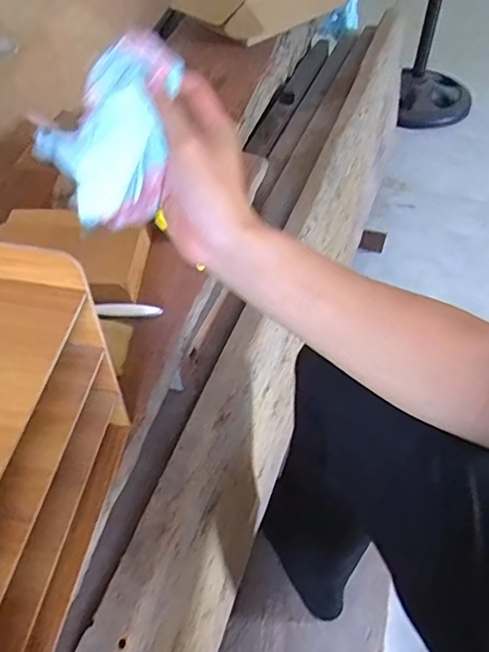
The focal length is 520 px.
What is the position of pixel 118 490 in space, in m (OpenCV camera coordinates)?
(-0.113, 0.147, 0.467)

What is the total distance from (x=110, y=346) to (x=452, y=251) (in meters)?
0.995

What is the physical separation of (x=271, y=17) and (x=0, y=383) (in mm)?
1083

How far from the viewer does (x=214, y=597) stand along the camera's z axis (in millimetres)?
664

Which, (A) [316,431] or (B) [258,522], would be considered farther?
(B) [258,522]

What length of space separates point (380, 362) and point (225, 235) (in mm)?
150

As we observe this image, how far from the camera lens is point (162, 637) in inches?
20.24

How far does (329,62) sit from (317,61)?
0.221 feet

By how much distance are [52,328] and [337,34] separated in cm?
134.4

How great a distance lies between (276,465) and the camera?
855mm

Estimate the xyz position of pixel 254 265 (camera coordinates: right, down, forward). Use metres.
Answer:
(0.008, -0.044, 0.378)

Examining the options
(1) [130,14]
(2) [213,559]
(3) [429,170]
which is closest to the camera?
(2) [213,559]

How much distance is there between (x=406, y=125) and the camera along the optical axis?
1.599 meters

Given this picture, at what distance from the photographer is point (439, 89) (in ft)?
5.343

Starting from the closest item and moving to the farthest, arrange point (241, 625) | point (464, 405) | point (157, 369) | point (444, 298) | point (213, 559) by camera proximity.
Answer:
point (464, 405) → point (157, 369) → point (213, 559) → point (241, 625) → point (444, 298)

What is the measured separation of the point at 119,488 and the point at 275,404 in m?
0.361

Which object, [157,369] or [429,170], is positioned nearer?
[157,369]

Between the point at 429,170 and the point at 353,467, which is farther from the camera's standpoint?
the point at 429,170

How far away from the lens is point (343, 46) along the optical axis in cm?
139.5

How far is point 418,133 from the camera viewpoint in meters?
1.617

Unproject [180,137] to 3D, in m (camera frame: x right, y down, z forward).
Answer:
(-0.045, -0.132, 0.366)

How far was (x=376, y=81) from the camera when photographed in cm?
110.4

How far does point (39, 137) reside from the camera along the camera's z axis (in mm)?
363
